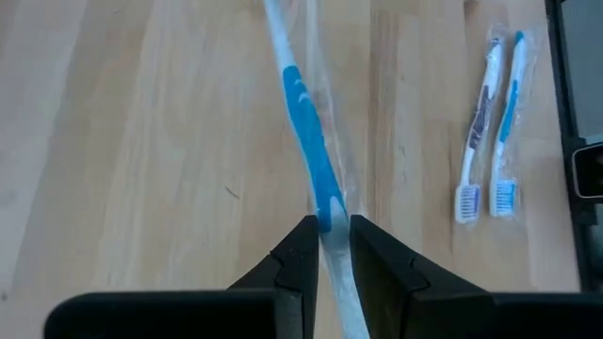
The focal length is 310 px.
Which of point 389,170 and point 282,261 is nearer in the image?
point 282,261

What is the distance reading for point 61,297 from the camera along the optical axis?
19.9cm

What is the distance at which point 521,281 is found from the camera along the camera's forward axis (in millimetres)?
243

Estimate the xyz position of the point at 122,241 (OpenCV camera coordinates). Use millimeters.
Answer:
(-126, 48, 211)

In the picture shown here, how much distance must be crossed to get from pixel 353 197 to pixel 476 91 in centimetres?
15.4

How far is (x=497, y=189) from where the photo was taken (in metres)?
0.247

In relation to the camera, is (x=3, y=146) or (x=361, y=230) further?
(x=3, y=146)

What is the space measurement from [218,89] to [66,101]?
111mm

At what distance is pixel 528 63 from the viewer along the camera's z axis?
11.21 inches

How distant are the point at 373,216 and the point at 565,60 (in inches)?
10.00

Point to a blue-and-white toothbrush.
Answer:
[306,141]

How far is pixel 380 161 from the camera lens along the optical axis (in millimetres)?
248

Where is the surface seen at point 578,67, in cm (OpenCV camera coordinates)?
(26.8, -10.3, 29.4)

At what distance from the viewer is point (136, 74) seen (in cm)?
23.6

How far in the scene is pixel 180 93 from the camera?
0.781 ft

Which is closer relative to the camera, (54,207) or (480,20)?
(54,207)

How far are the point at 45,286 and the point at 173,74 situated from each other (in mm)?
172

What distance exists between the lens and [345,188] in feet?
0.787
